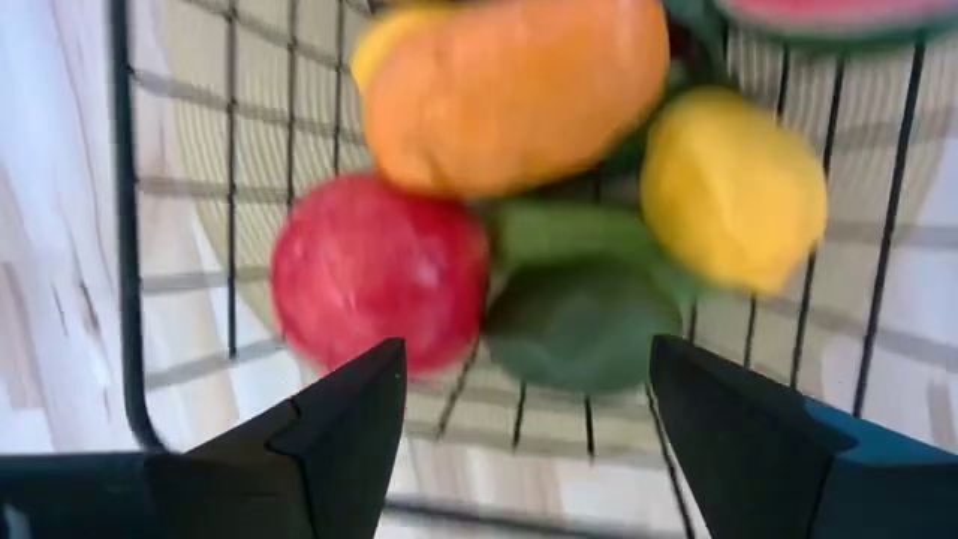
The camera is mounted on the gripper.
Q: My camera shows the lemon at pixel <734, 174>; should I move up or down in this frame to point straight at it?
A: up
Q: What translation of the gripper, in its own frame, lands the fingertips on the red apple? Use m.
A: 0.042 metres left, 0.010 metres up and 0.048 metres forward
Q: how much left or right till im lined up with the green oval toy fruit at pixel <580, 313>
Use m.
A: 0.022 metres right
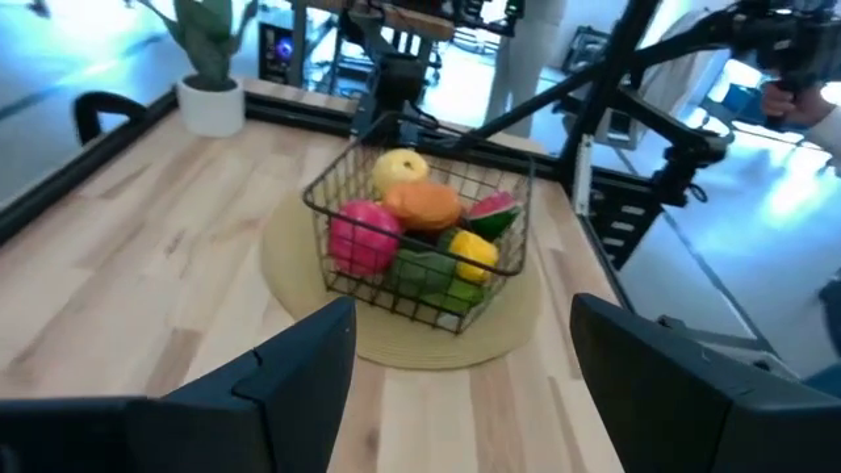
Q: how much left or right till im lined up with the red apple
Use m.
A: 0.077 metres left
